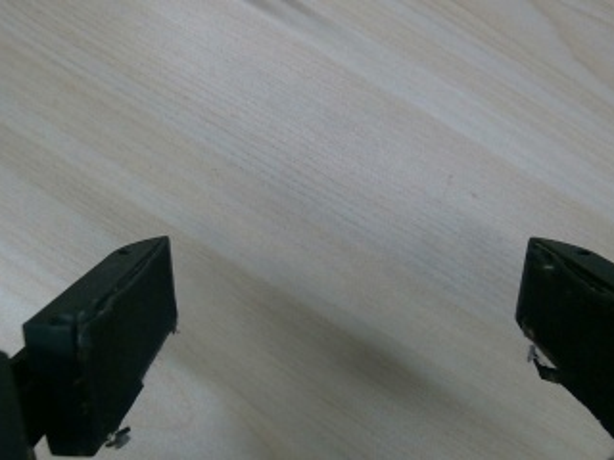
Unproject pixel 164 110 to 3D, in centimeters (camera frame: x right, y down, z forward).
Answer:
(-4.9, -4.1, 14.3)

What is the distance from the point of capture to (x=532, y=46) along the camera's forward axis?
0.520 ft

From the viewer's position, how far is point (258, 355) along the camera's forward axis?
0.428 feet

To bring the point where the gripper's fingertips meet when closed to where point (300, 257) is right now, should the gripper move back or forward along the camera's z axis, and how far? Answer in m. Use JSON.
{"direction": "forward", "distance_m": 0.025}

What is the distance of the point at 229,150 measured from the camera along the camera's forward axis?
142 mm

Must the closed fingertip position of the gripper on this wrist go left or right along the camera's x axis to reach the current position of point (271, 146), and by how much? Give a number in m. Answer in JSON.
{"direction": "left", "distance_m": 0.022}

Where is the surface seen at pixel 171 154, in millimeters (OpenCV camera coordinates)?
(-46, -26, 141)

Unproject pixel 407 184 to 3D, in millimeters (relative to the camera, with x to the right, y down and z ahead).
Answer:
(35, -16, 144)

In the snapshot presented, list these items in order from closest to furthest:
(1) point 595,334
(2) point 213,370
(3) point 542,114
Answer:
(1) point 595,334
(2) point 213,370
(3) point 542,114

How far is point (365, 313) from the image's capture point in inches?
5.32

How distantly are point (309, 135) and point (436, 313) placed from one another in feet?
0.242

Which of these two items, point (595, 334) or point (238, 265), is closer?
point (595, 334)

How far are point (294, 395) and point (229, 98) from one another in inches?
3.99

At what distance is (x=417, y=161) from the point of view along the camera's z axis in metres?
0.146

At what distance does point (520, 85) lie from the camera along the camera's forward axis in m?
0.155

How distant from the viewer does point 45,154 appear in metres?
0.138

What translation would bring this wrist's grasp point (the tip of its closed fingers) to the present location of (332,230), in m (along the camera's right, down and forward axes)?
(-0.001, -0.006, 0.027)

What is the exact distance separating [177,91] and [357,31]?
0.070 m

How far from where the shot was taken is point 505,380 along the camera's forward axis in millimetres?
134

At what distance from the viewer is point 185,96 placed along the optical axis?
0.475 ft

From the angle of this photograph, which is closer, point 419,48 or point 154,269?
point 154,269

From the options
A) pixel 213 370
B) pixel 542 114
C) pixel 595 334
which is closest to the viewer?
pixel 595 334

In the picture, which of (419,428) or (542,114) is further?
(542,114)

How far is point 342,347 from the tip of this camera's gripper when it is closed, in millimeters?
37

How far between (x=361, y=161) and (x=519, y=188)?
2.24 inches

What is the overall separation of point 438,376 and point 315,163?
8.1cm

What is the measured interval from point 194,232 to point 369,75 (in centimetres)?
8.4
